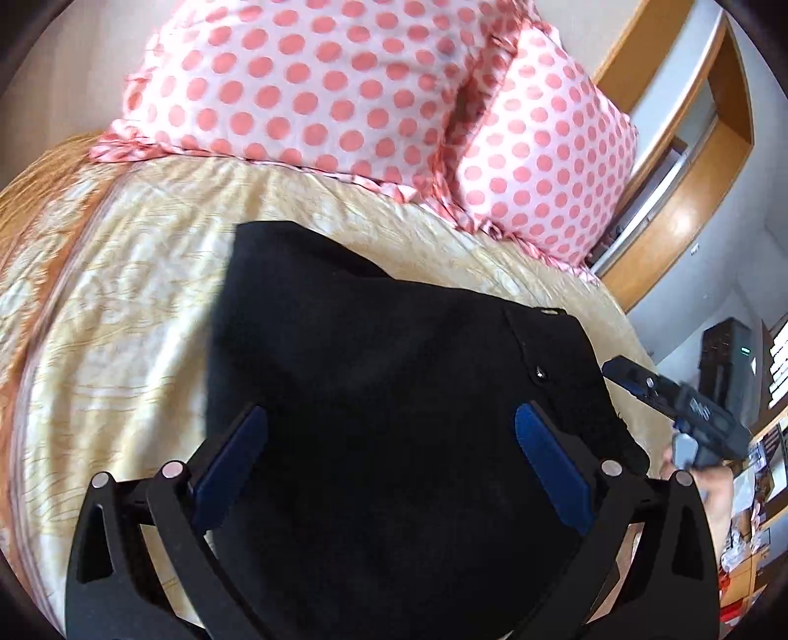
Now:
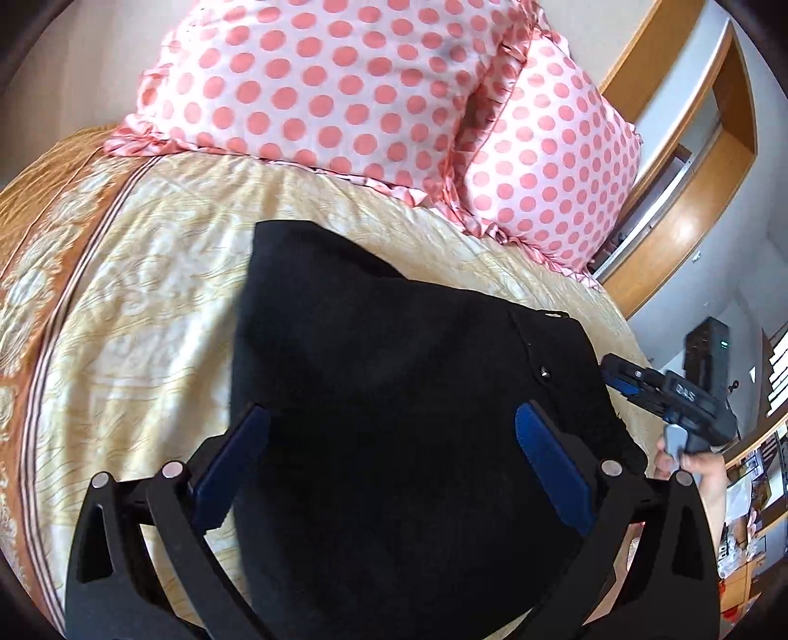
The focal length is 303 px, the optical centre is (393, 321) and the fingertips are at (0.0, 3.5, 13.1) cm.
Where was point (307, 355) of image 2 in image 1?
[289, 356]
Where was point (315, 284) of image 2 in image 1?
[299, 284]
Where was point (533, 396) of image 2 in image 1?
[531, 395]
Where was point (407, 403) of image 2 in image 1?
[395, 403]
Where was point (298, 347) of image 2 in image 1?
[281, 348]
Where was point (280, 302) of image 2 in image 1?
[262, 303]
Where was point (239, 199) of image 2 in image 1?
[222, 201]
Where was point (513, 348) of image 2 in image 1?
[507, 346]
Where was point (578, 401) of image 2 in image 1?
[576, 398]
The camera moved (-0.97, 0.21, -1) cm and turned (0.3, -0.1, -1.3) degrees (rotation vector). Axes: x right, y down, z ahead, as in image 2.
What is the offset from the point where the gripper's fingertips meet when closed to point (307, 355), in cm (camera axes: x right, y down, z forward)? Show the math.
Match in image 1: (289, 356)
Lens distortion: too large to triangulate
Estimated depth ~ 14.8 cm
Right of the camera ~ -4.4 cm
Down from the camera ~ 1.7 cm
Offset = (right, down, depth) - fingertips = (-4.4, 1.7, 14.8) - (0.0, 3.5, 13.1) = (-4.4, -1.8, 1.7) cm
Between the fingers? no
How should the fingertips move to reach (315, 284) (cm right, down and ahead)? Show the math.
Match in image 1: (299, 284)
Lens distortion: too large to triangulate
Estimated depth ~ 17.0 cm
Right of the camera ~ -4.5 cm
Down from the camera ~ -2.2 cm
Offset = (right, down, depth) - fingertips = (-4.5, -2.2, 17.0) - (0.0, 3.5, 13.1) = (-4.5, -5.7, 3.9) cm
Between the fingers? no
